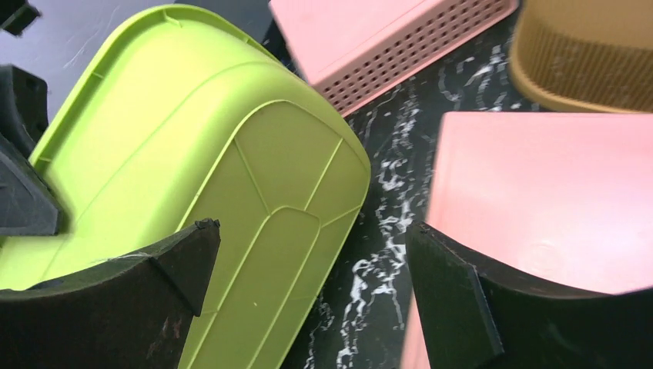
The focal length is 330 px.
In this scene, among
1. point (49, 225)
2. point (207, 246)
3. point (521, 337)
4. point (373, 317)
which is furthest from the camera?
point (373, 317)

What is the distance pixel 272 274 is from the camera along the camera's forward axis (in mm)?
258

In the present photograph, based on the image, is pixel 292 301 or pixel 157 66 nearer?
pixel 157 66

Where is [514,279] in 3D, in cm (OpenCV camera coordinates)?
(4.5, 2.2, 7.9)

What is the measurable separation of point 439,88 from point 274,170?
316mm

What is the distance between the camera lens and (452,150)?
1.058ft

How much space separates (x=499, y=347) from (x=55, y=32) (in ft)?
2.511

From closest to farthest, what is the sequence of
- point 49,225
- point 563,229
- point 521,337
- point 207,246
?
point 521,337 < point 207,246 < point 49,225 < point 563,229

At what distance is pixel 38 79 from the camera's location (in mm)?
212

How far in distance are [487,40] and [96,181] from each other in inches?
18.22

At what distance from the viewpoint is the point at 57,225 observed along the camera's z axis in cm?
15.8

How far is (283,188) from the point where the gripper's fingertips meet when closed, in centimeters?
8.2

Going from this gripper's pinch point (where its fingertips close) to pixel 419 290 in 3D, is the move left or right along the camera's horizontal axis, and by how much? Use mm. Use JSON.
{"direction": "right", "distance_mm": 43}

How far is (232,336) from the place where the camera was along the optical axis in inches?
9.86

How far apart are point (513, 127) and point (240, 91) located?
9.99 inches

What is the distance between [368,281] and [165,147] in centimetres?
29.9

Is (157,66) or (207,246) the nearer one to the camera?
(207,246)

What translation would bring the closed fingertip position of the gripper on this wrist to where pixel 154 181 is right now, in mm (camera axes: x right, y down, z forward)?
(-76, -21, 12)

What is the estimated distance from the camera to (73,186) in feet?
0.555

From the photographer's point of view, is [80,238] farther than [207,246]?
Yes

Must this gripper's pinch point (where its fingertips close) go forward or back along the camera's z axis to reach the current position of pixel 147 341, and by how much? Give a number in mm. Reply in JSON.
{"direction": "back", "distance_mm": 59}

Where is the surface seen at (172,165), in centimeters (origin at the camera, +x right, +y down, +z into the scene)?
(-7.5, -1.1, 16.2)

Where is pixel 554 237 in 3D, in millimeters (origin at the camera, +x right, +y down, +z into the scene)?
(183, 40, 266)

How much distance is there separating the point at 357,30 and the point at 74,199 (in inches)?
14.31

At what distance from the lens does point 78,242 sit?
15.9 cm

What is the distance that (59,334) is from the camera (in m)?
0.060

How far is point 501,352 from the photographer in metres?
0.070
